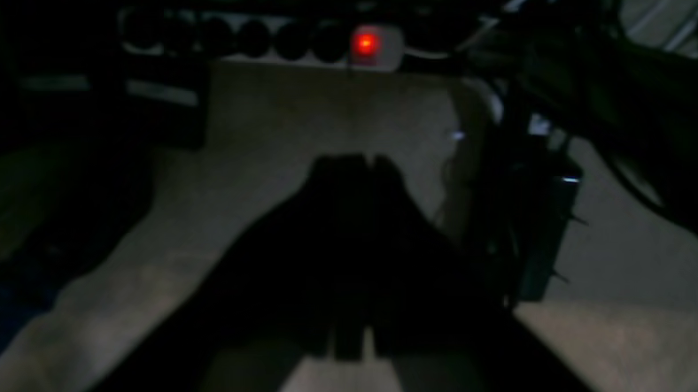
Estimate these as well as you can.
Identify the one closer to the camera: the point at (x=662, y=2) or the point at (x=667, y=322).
The point at (x=662, y=2) is closest.
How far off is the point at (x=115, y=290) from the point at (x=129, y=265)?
6.1 centimetres
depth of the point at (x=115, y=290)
74.9 centimetres or so.
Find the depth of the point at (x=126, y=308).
Approximately 76.3 centimetres.
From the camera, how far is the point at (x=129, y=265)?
Estimated at 72.5 centimetres.
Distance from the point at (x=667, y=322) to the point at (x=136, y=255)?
Somewhere around 79.9 centimetres.
